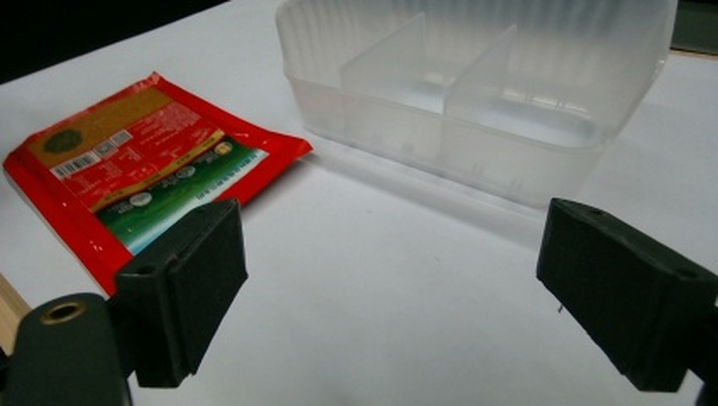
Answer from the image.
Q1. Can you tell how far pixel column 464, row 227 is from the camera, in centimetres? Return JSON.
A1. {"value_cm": 22.2}

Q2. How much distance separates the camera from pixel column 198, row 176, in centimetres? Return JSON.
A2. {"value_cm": 27.2}

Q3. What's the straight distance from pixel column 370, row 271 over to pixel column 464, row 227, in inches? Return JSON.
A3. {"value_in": 2.5}

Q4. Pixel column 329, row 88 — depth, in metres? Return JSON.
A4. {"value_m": 0.255}

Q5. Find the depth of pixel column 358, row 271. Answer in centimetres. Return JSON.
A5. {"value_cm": 20.5}

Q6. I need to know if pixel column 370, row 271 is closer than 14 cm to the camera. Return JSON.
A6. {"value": false}

